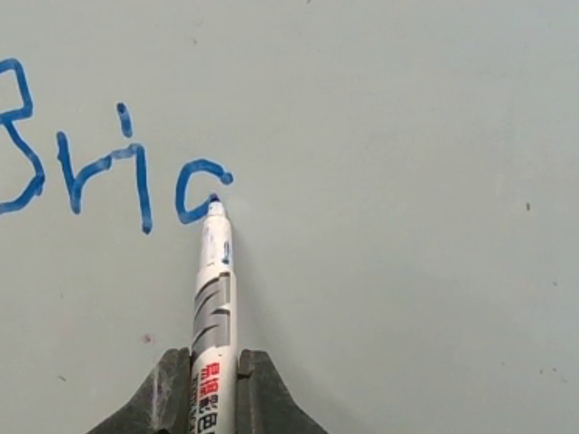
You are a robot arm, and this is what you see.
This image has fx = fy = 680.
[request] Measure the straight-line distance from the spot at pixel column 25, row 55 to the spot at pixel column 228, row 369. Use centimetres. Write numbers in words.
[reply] eleven centimetres
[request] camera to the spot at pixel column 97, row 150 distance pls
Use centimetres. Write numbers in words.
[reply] nineteen centimetres
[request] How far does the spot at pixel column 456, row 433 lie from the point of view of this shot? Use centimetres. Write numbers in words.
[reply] nineteen centimetres
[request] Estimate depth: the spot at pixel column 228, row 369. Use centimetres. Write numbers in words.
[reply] thirteen centimetres
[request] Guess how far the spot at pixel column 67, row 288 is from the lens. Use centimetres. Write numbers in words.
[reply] twenty centimetres
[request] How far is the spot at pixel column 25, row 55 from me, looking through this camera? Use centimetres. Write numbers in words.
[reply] nineteen centimetres
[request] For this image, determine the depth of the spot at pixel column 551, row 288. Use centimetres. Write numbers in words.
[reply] seventeen centimetres
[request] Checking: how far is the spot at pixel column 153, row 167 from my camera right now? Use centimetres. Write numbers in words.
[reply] nineteen centimetres
